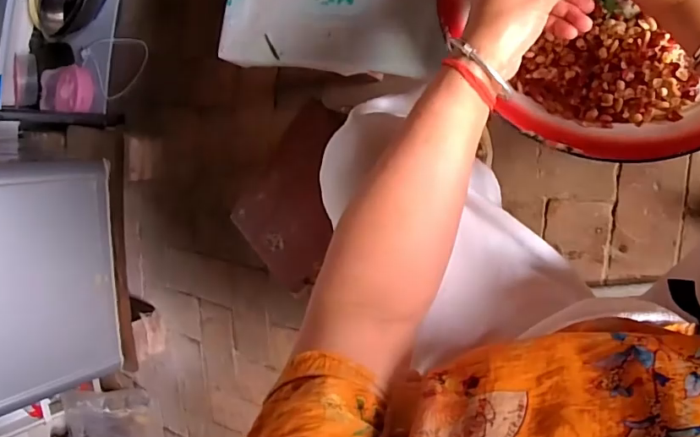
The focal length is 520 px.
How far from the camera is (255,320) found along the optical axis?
4.061 ft

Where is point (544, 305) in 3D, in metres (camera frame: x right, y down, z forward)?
(0.186, 0.088, 0.479)

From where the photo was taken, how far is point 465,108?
361mm

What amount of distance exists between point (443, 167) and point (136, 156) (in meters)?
1.085

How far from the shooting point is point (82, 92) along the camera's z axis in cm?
135.2

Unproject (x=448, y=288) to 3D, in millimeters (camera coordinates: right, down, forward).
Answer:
(84, 61, 445)

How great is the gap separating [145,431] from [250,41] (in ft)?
4.626

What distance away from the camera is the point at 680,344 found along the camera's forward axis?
270 millimetres

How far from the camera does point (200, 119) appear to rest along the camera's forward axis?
51.06 inches

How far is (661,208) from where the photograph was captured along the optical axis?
0.751m

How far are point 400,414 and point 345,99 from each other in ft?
2.574

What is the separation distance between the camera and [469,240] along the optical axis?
457mm

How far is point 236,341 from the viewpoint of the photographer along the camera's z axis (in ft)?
4.237

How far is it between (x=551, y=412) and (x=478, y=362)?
6.4 centimetres

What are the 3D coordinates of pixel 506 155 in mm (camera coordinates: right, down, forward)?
(276, -111, 883)

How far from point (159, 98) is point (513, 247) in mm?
1203

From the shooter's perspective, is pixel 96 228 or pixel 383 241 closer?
pixel 383 241

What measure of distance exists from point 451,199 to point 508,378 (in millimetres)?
145

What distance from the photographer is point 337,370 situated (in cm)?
33.3
